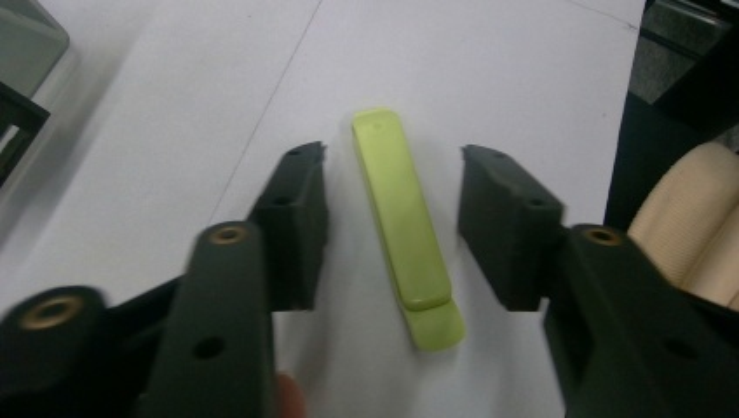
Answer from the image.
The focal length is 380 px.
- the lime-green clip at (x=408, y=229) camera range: 10 cm
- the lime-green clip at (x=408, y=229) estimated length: 7 cm
